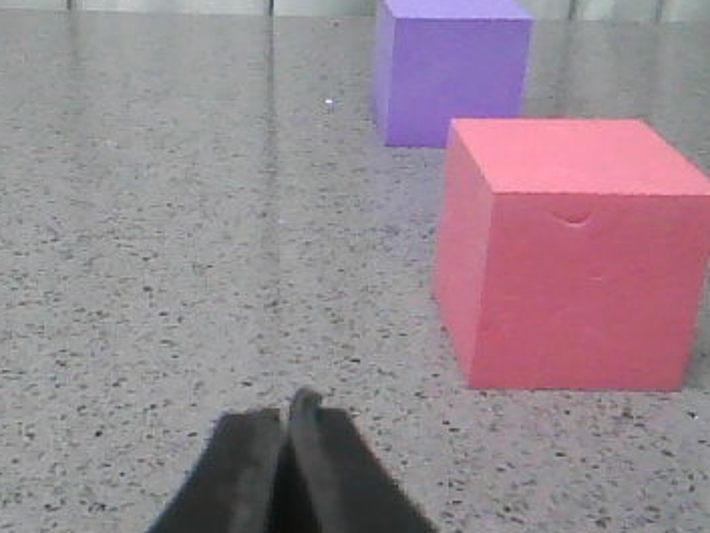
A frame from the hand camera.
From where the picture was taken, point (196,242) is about 358 millimetres away.
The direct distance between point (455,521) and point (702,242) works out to 99 millimetres.
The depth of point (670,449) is 262 millimetres.
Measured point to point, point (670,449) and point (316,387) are 93 millimetres apart.
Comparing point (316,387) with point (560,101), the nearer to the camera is point (316,387).
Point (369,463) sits 104 millimetres from the camera.
